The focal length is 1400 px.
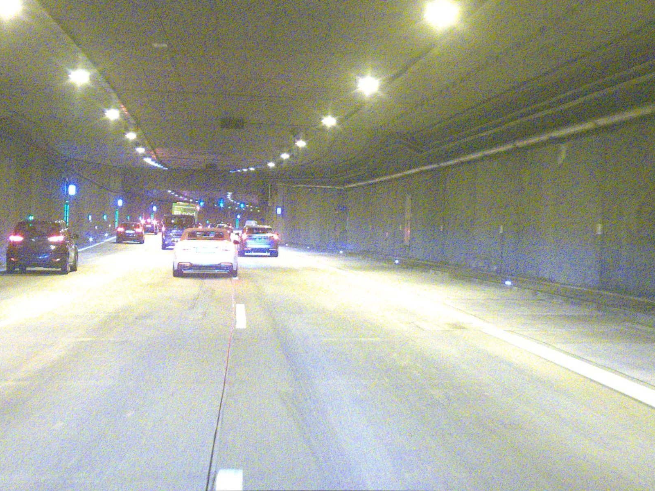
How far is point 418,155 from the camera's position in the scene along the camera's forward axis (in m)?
58.5

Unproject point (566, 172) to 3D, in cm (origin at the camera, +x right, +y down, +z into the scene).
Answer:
(564, -171, 3319)

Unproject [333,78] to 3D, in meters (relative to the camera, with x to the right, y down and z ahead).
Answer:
(0.16, -3.99, 33.66)

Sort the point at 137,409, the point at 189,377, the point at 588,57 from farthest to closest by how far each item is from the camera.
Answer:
the point at 588,57
the point at 189,377
the point at 137,409

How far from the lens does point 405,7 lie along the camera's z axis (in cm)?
2233

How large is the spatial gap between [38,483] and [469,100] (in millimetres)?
30940

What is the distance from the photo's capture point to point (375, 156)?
70.7 metres

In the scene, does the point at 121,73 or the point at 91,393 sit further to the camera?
the point at 121,73

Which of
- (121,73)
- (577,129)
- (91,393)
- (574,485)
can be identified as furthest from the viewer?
(121,73)

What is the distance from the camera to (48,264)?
130 feet

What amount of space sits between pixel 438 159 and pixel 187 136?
50.4ft

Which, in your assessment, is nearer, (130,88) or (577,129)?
(577,129)

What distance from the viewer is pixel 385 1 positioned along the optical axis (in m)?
21.6

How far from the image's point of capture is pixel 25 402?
11778 mm

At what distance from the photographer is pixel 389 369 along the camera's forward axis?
14499 mm

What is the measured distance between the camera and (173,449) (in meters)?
9.43

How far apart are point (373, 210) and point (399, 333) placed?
54752 mm

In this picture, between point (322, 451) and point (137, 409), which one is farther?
point (137, 409)

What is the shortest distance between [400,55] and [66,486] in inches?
842

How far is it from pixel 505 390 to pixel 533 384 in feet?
1.84

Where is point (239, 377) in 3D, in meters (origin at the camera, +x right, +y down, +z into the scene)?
(-0.86, 1.29, 13.72)

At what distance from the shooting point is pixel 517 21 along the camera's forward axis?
2340 cm

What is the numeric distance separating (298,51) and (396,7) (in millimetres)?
6827
